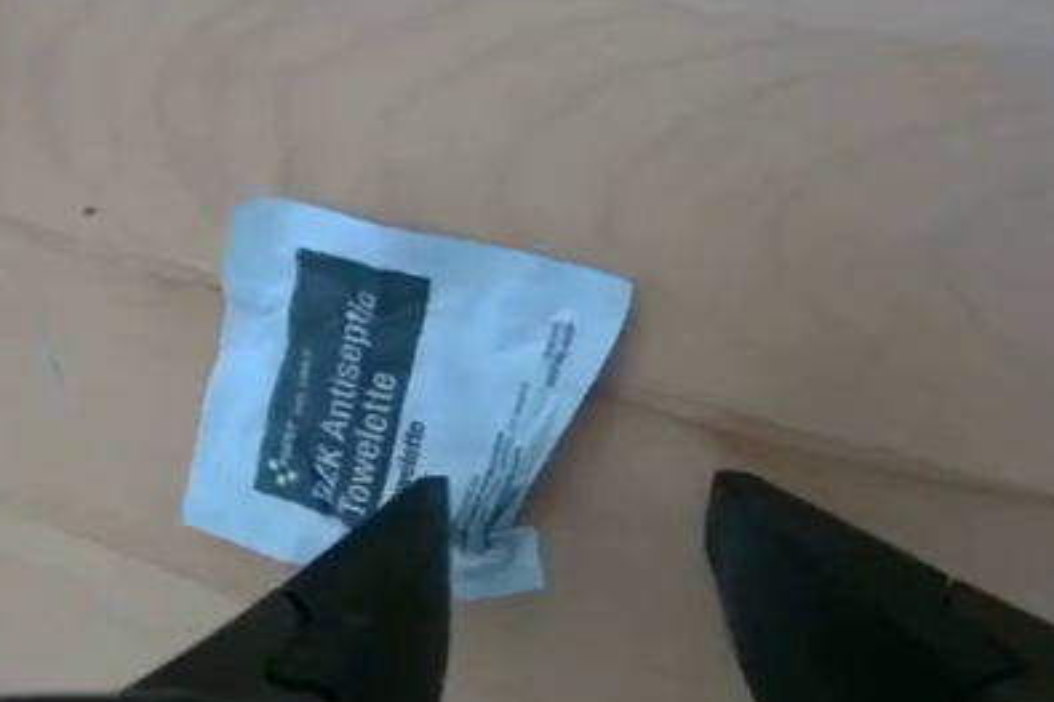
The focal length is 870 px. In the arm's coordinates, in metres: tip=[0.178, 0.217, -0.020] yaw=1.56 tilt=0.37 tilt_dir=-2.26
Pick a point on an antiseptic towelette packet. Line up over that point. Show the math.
Antiseptic towelette packet: pixel (393, 388)
Where the gripper would land: (577, 503)
Error right in the picture ≈ -0.021 m
Error up in the picture ≈ 0.015 m
Picture right, in the arm's axes = (cos(yaw), sin(yaw)) = (cos(1.56), sin(1.56)) = (0.011, 1.000)
Picture up, in the arm's axes = (-sin(yaw), cos(yaw)) = (-1.000, 0.011)
Move = error right × picture right + error up × picture up = -0.021 × (0.011, 1.000) + 0.015 × (-1.000, 0.011) = (-0.015, -0.021) m
New position = tip + move = (0.178, 0.217) + (-0.015, -0.021) = (0.163, 0.196) m
Length of the move = √((-0.015)² + (-0.021)²) = 0.026 m
Lined up to begin with (within 0.02 m)? 0.026 ≥ 0.02, so no
